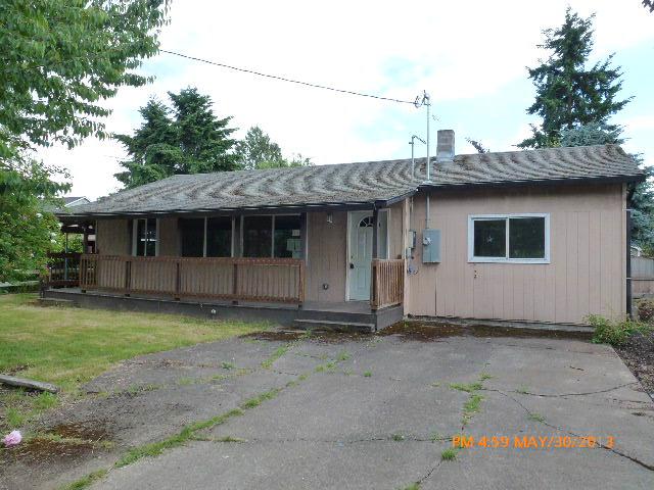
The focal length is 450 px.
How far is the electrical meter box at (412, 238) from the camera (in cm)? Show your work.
Opposite edges: (413, 229), (411, 249)
Real size: about 44.3 cm
Size in pixels = sqrt((413 - 411)^2 + (249 - 229)^2) = 20 px
Distance from the camera = focal length * real size / size in pixels = 450 * 44.3 / 20 = 996.8 cm
